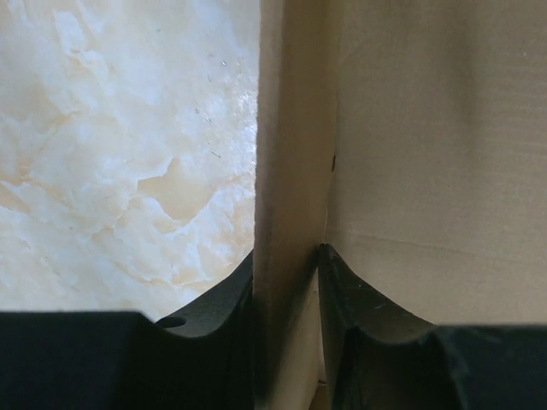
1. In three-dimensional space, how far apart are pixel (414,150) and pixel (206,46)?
~8.8 centimeters
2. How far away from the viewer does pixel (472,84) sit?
Maybe 11.6 centimeters.
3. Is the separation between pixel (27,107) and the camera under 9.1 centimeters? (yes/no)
no
